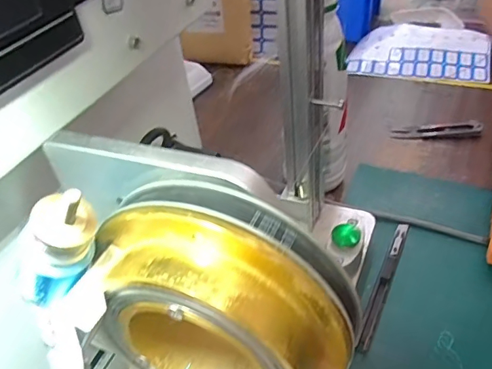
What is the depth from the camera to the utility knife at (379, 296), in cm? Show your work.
Opposite edges: (402, 224), (359, 353)
Physical span across the line of sight ≈ 11.8 cm
Span in the image = √((402 - 359)² + (353 - 224)²) = 136 px
Focal length ≈ 470 px
Distance = focal length · physical span / span in the image = 470 · 11.8 / 136 = 40.8 cm
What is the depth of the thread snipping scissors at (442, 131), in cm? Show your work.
Opposite edges: (391, 137), (483, 128)
Physical span across the line of sight ≈ 11.1 cm
Span in the image = √((483 - 391)² + (137 - 128)²) = 92 px
Distance = focal length · physical span / span in the image = 470 · 11.1 / 92 = 56.7 cm
